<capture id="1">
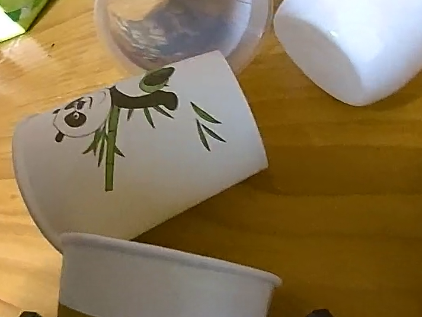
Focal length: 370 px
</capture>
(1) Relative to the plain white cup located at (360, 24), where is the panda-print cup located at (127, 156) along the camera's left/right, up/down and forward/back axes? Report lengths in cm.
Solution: Left 8.1 centimetres / down 4.8 centimetres / forward 1.1 centimetres
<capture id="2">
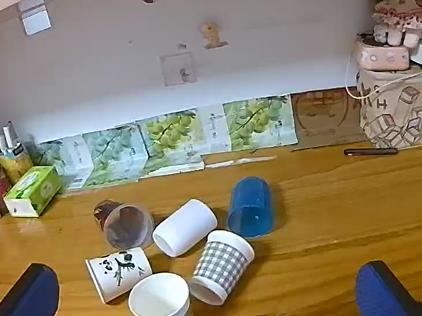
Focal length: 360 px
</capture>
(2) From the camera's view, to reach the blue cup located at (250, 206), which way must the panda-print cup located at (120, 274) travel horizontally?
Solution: Right
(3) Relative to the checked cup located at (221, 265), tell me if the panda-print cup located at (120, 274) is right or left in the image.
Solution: Left
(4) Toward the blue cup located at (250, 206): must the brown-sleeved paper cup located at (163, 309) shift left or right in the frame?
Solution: Right
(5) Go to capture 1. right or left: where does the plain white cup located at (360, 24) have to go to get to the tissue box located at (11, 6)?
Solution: Left
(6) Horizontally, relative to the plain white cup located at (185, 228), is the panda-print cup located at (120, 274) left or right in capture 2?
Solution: Left
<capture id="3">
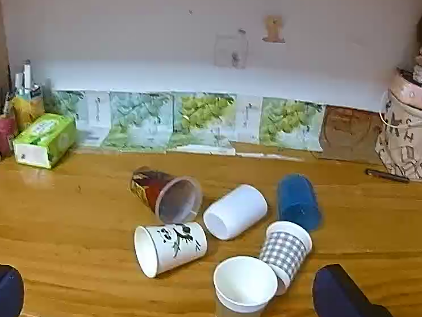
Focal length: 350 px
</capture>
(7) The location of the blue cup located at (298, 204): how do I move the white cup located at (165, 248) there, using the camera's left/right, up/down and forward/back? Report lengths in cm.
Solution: Right 20.7 centimetres / up 4.7 centimetres / forward 6.9 centimetres
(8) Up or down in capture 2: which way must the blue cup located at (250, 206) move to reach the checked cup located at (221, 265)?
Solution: Down
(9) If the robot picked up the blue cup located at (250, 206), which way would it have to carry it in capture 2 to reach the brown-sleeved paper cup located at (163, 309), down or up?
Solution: Down
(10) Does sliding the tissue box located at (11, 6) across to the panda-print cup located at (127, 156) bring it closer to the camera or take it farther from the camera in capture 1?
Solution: Closer
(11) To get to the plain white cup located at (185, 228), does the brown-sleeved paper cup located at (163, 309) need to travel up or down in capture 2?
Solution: Up
